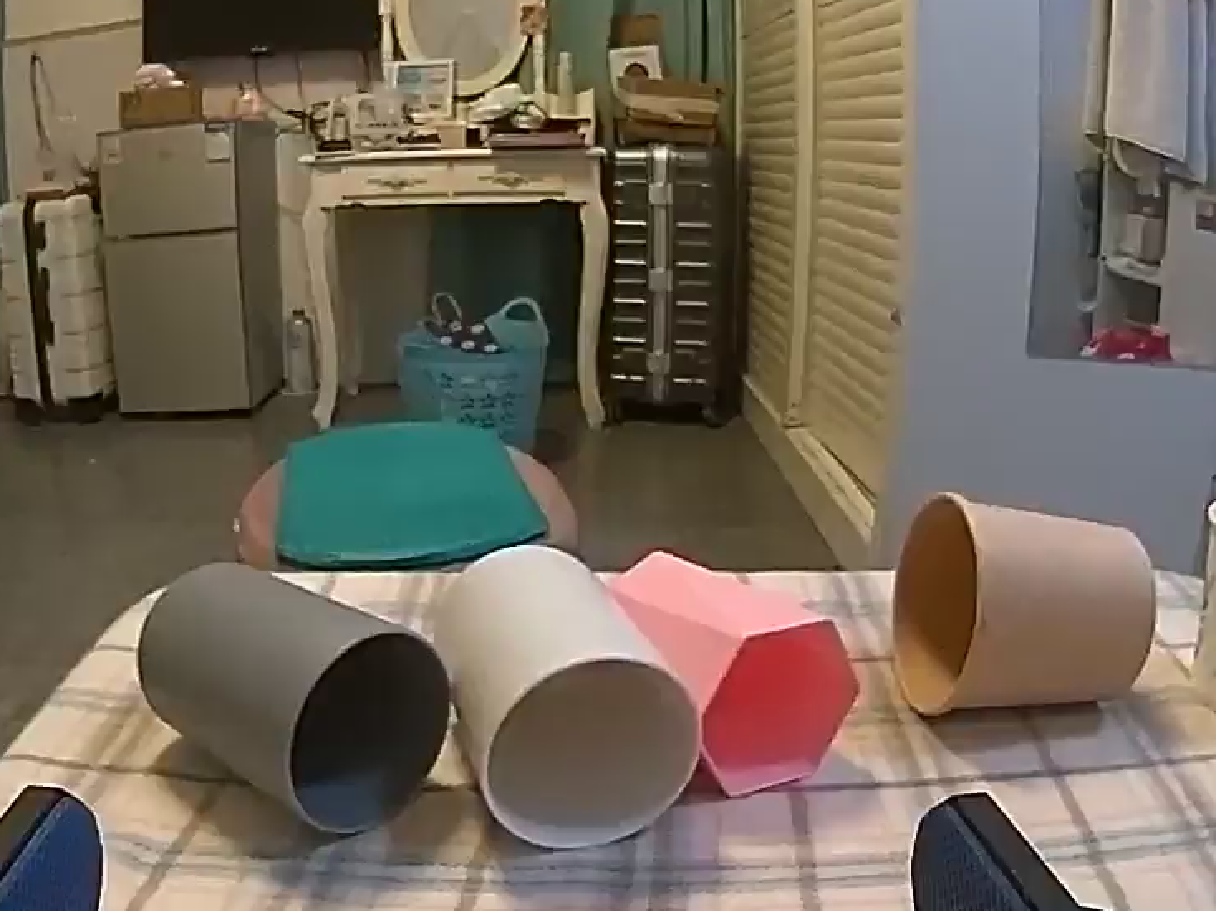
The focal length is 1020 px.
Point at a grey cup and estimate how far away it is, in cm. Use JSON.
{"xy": [294, 696], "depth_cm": 29.8}
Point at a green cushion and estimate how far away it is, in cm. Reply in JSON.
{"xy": [408, 497], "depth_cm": 75.3}
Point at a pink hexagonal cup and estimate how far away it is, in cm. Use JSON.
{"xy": [736, 696], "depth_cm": 32.4}
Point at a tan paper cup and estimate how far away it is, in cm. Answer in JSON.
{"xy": [1022, 605], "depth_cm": 33.6}
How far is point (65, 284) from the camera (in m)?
2.590
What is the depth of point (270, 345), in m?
2.855
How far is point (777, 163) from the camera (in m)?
2.242
